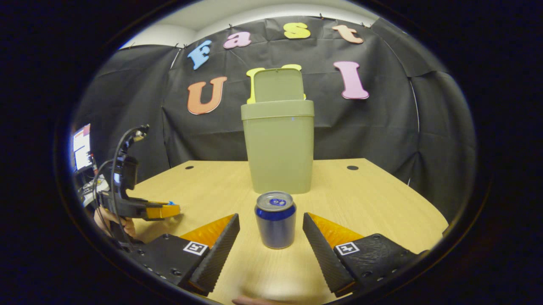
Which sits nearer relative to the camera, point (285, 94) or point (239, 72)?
point (285, 94)

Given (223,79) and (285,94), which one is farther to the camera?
(223,79)

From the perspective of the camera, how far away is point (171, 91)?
749 millimetres

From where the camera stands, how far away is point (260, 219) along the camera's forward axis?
165 millimetres

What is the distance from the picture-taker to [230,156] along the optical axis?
0.834 metres

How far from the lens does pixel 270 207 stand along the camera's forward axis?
162mm

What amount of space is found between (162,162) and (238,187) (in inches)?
32.26

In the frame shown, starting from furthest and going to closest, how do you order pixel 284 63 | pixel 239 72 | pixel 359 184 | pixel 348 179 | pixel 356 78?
pixel 239 72, pixel 284 63, pixel 356 78, pixel 348 179, pixel 359 184

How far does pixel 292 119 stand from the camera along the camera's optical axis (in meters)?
0.330

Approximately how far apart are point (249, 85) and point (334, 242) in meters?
0.909

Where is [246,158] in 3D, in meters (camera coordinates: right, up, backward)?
(-0.165, -0.009, -0.825)

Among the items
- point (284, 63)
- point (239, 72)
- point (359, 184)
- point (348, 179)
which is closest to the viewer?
point (359, 184)

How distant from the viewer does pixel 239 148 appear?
0.815 meters

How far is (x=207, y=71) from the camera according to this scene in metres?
0.731

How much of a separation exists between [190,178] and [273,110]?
50.8 cm

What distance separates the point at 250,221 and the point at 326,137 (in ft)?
2.046

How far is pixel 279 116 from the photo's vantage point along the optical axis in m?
0.330

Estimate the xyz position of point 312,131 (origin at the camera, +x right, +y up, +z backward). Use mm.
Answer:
(105, 78, -351)

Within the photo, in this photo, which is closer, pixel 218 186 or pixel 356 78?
pixel 218 186

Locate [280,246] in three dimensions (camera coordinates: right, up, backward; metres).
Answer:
(0.013, -0.176, -0.185)

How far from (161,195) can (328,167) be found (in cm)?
73.1

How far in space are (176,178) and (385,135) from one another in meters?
1.180

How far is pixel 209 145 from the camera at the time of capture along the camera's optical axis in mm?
832
